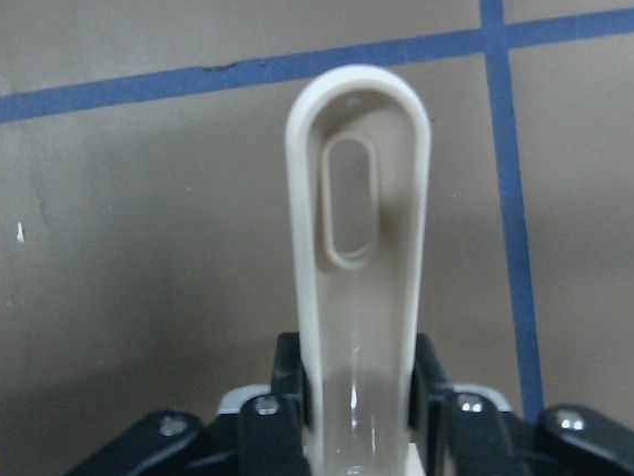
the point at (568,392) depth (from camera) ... 23 cm
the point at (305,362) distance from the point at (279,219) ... 9 cm
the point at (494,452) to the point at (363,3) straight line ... 17 cm
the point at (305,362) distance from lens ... 14 cm
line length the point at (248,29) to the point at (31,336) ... 15 cm
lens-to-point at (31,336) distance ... 21 cm
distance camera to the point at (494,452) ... 9 cm
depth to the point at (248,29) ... 20 cm
